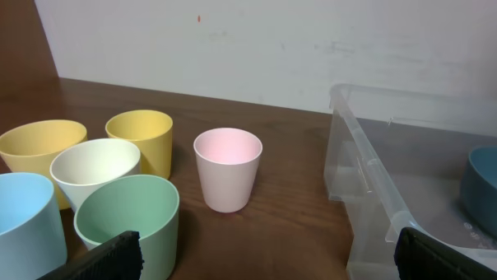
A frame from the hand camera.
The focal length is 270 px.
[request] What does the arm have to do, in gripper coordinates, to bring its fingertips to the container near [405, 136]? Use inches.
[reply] right 8.2 in, down 3.2 in, forward 11.3 in
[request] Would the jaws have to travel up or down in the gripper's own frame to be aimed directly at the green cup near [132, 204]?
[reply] down
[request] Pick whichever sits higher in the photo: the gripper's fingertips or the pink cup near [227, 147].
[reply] the pink cup near [227, 147]
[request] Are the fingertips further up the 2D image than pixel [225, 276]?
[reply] yes
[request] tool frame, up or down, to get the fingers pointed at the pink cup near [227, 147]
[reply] down
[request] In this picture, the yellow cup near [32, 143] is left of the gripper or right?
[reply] left
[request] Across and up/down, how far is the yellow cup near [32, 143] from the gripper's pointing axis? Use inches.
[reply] left 10.4 in, down 2.2 in
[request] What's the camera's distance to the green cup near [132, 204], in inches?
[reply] ~10.0 in
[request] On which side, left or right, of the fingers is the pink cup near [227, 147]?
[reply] left
